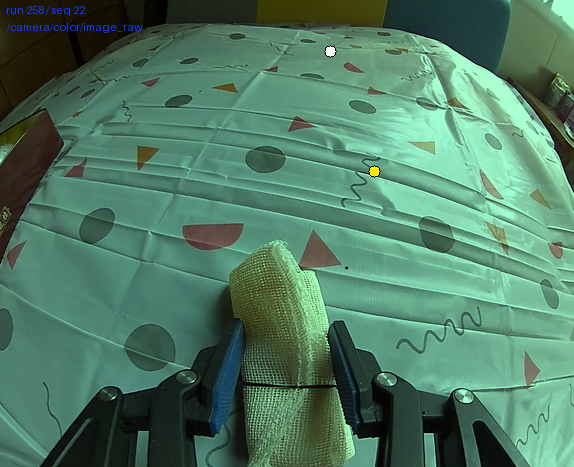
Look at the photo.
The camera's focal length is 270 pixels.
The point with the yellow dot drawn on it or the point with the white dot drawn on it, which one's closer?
The point with the yellow dot drawn on it.
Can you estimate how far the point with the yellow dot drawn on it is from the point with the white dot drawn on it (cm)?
Approximately 31.5 cm.
